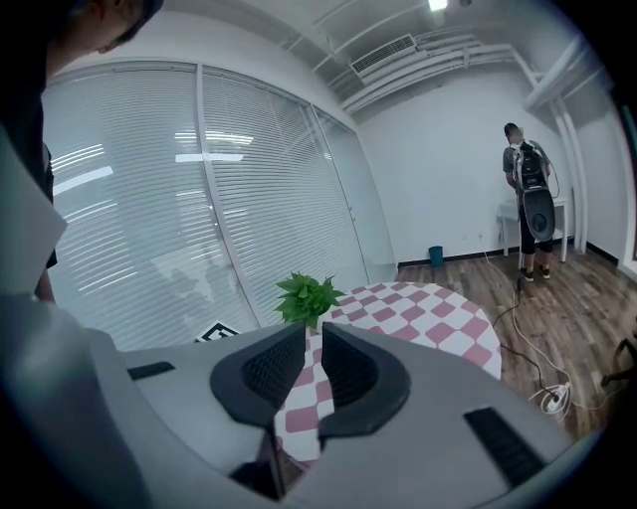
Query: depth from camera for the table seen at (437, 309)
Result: ~43.7 centimeters
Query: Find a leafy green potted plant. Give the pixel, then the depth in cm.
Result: (307, 297), 45.6 centimeters
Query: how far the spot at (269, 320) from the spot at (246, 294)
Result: ~17.7 centimeters
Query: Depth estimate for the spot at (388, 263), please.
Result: ~207.1 centimeters
